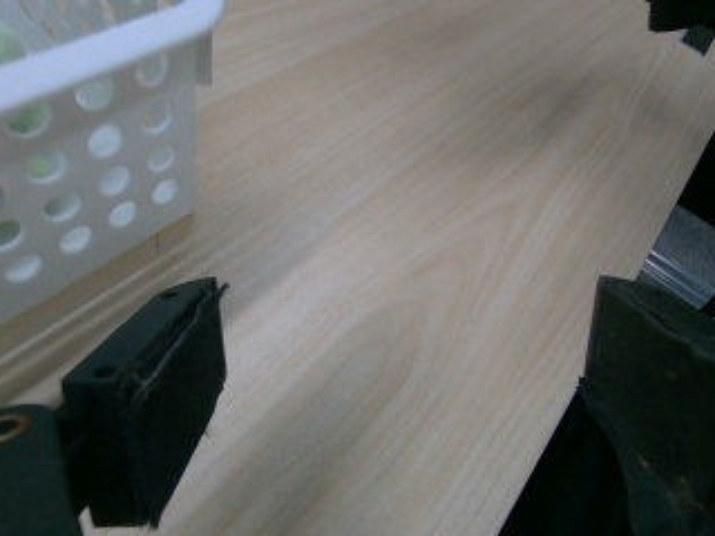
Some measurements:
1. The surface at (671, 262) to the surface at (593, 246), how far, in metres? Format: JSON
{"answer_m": 1.097}
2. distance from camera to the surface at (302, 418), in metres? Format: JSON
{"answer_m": 0.147}
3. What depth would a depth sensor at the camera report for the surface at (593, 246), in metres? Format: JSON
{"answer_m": 0.219}
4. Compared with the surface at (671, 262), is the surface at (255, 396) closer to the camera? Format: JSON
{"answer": true}
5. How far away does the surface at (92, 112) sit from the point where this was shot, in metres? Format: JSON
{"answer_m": 0.111}
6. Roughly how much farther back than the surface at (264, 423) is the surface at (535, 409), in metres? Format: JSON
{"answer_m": 0.023}
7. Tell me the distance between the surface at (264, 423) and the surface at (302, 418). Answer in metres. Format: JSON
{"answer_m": 0.011}
